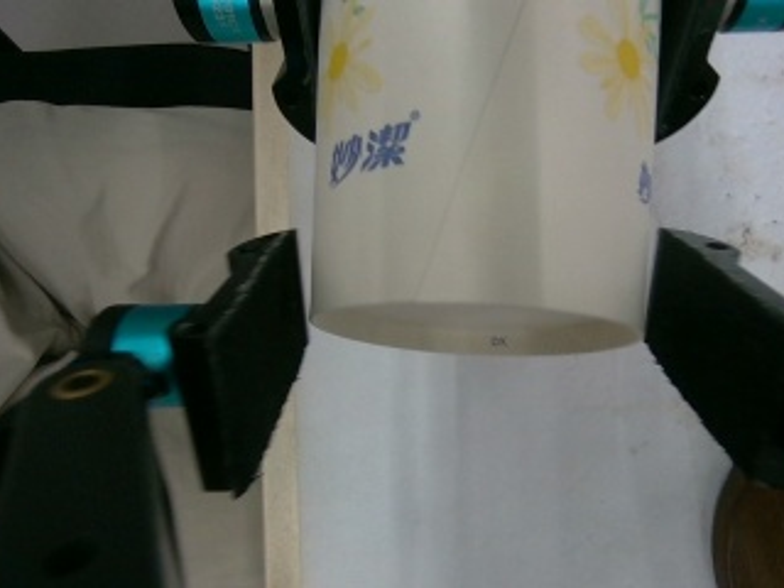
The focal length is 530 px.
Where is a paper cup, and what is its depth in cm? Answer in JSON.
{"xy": [486, 229], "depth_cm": 6.5}
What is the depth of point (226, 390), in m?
0.069
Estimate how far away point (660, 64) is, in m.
0.102
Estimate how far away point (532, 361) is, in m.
0.197
